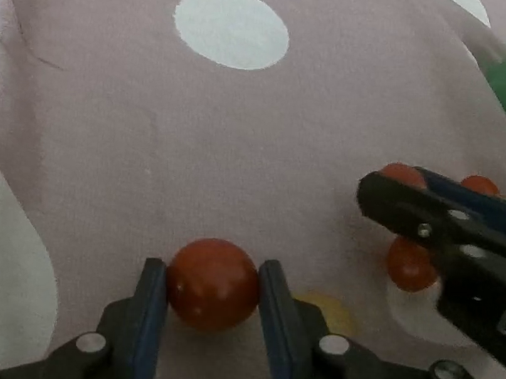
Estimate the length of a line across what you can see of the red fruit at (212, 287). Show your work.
Real size ~ 2.9 cm
Endpoints: (212, 238), (212, 331)
Apparent size = 331 - 238 = 93 px
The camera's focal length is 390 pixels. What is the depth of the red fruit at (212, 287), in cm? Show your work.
Distance from the camera = focal length * real size / apparent size = 390 * 2.9 / 93 = 12.2 cm
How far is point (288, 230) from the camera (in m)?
0.159
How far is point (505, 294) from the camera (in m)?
0.061
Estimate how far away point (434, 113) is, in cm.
21.7
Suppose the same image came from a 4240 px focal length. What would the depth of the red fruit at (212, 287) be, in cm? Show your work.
Distance from the camera = focal length * real size / apparent size = 4240 * 2.9 / 93 = 132.2 cm
